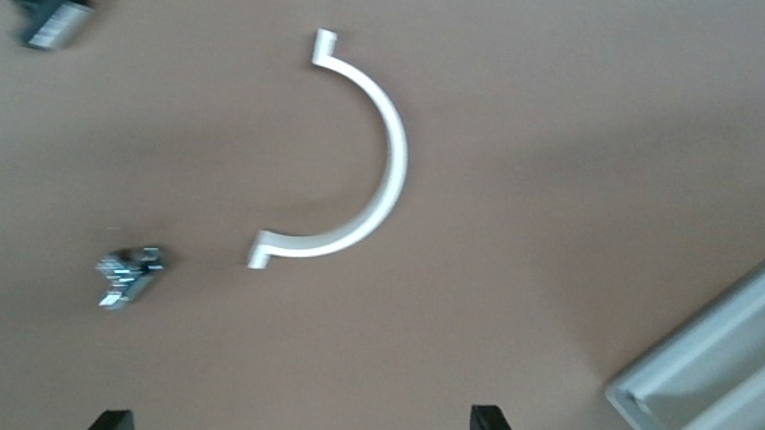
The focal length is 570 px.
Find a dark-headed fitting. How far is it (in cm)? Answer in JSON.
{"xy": [40, 2], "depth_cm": 38.4}
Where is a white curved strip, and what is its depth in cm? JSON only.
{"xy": [397, 157], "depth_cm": 44.7}
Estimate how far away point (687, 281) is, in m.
0.53
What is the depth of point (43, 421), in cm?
51.1
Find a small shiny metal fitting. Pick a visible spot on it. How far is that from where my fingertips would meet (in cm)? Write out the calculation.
Where the fingertips would meet: pixel (305, 421), depth: about 16.4 cm
Small shiny metal fitting: pixel (131, 275), depth: about 45.7 cm
Forward = object depth - fingertip depth = 45.7 - 16.4 = 29.3 cm
Right of the fingertips: about -15.8 cm
Down from the fingertips: about -0.7 cm
Distance = sqrt(forward^2 + right^2 + down^2) = sqrt(29.3^2 + (-15.8)^2 + (-0.7)^2) = 33.3 cm
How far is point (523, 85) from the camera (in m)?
0.45
